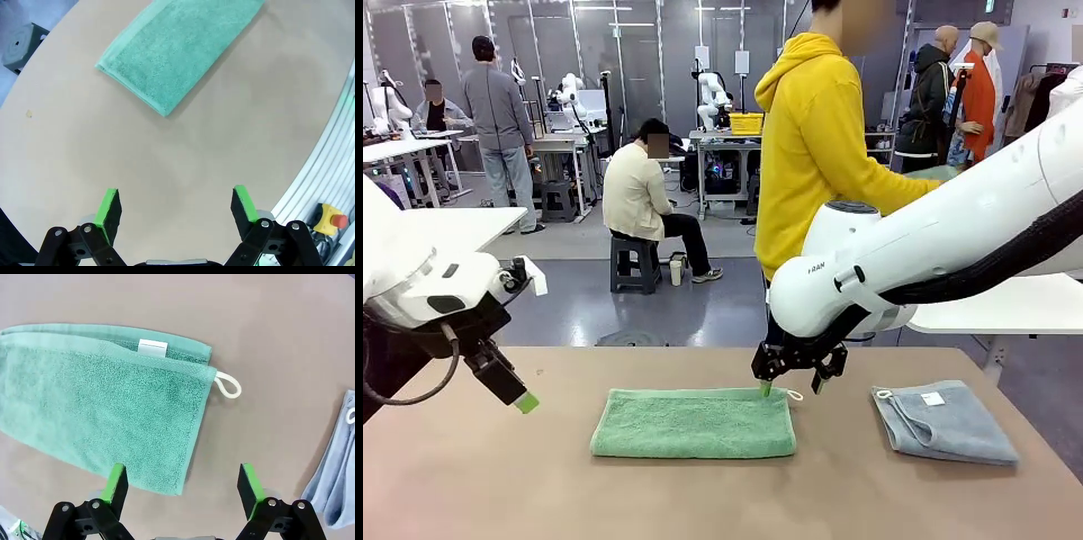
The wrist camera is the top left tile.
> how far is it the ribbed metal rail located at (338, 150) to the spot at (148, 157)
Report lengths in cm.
The spot at (148, 157) lies at a distance from the ribbed metal rail located at (338, 150) of about 54.1cm.
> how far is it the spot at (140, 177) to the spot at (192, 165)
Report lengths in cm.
The spot at (192, 165) lies at a distance from the spot at (140, 177) of about 9.0cm.
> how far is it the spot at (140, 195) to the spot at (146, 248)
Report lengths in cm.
The spot at (146, 248) lies at a distance from the spot at (140, 195) of about 10.6cm.
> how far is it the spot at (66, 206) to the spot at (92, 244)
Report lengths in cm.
The spot at (92, 244) lies at a distance from the spot at (66, 206) of about 32.0cm.
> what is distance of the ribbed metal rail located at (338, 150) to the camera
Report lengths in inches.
From the viewpoint of this photo, the ribbed metal rail located at (338, 150) is 18.0in away.
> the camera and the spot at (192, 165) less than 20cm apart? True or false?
false
